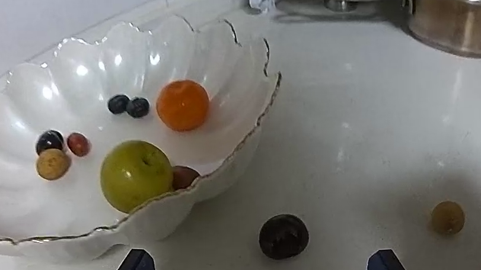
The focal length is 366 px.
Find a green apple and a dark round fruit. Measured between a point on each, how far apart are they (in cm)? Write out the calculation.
Green apple: at (136, 174), depth ≈ 21.4 cm
Dark round fruit: at (284, 237), depth ≈ 20.6 cm
Gap in the image plane ≈ 9.6 cm
Depth gap = 21.4 − 20.6 = 0.8 cm
Straight-line distance = √(gap in the image plane² + depth gap²) = √(9.6² + 0.8²) = 9.6 cm
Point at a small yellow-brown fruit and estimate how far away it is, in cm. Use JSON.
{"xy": [446, 219], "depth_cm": 21.1}
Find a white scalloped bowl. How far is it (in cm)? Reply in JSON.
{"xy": [38, 77], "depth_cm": 31.8}
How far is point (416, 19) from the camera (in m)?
0.424
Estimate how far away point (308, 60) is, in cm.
40.6
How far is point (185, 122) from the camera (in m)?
0.293
